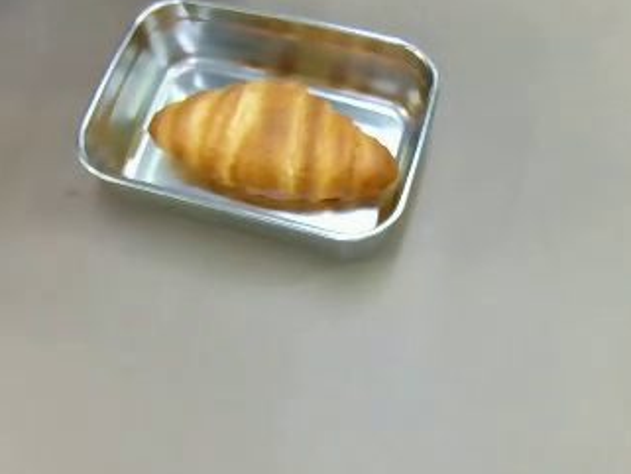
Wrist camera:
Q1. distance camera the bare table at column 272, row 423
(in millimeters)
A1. 377 millimeters

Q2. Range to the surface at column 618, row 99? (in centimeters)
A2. 44.8 centimeters

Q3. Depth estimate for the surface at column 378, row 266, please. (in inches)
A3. 16.1 inches

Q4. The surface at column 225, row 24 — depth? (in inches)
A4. 17.1 inches

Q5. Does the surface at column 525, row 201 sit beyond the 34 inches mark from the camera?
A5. no

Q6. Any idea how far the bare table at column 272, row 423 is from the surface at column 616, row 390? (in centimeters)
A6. 19.6 centimeters

